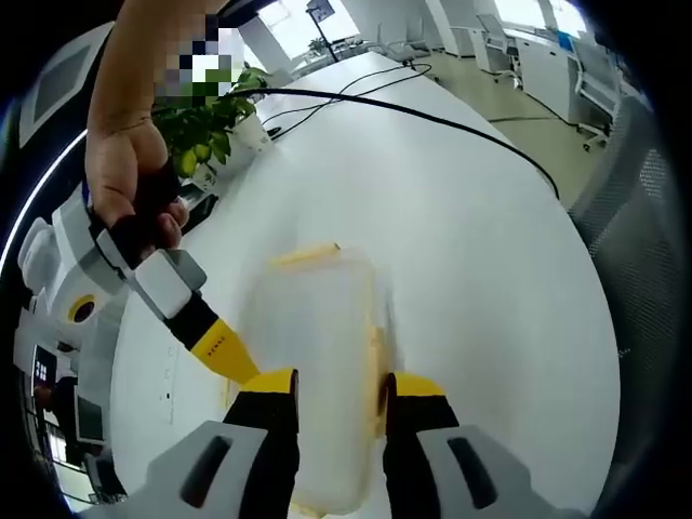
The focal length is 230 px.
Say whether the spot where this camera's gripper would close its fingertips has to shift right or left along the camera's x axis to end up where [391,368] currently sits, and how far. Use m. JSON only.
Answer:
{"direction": "right", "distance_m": 0.042}

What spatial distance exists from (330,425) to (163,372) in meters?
0.346

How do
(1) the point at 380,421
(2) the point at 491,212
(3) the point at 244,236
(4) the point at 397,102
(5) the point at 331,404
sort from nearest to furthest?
1. (1) the point at 380,421
2. (5) the point at 331,404
3. (2) the point at 491,212
4. (3) the point at 244,236
5. (4) the point at 397,102

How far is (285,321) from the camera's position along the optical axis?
0.766 feet

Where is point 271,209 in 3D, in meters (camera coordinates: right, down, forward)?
(-0.114, -0.096, 0.353)

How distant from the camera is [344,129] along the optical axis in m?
0.404

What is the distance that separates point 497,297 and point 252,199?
42.1 centimetres

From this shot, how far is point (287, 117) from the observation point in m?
0.639

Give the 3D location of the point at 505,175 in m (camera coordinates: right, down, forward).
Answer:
(0.194, -0.110, 0.204)

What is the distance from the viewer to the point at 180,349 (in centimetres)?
29.5

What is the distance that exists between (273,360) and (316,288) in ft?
0.294

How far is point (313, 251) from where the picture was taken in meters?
0.265

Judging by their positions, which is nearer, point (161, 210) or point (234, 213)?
point (161, 210)

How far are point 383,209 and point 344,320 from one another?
132mm

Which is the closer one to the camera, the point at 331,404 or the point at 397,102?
the point at 331,404

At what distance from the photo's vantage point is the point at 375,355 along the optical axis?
0.582 feet

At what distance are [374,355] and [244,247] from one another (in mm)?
260

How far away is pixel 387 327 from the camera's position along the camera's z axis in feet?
0.614

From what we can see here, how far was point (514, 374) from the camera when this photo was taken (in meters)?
0.122

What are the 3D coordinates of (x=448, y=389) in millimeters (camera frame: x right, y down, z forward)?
(80, 91, 141)

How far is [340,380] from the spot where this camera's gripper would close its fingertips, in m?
0.072

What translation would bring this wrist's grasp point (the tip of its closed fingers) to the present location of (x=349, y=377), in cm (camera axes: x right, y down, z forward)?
(0.9, 4.2, 5.3)

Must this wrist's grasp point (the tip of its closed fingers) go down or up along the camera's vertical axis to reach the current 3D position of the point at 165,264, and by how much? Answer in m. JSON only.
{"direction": "up", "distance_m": 0.052}

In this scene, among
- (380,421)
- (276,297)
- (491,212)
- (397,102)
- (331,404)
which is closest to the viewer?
(380,421)

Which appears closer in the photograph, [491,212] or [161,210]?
[161,210]

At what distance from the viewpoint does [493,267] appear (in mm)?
169

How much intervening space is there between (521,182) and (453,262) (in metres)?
0.144
